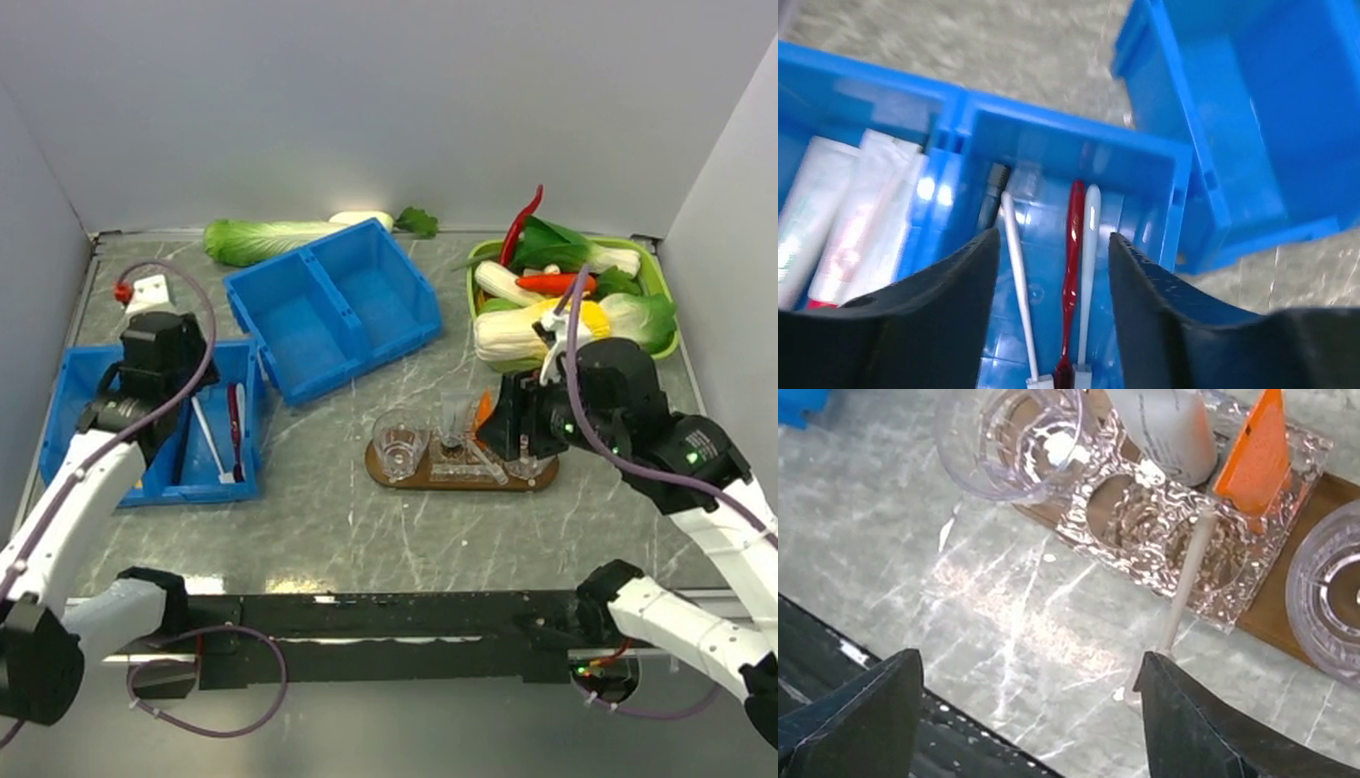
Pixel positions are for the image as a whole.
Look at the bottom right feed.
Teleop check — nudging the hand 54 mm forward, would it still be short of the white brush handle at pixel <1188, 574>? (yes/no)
yes

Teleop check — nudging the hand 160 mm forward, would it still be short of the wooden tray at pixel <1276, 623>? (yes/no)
no

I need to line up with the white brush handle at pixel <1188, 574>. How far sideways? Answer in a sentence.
For the fingers to line up with the white brush handle at pixel <1188, 574>, the hand should shift 69 mm to the right.

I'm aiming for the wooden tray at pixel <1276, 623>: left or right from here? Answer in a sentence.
Compared with the jaws, the wooden tray at pixel <1276, 623> is off to the right.

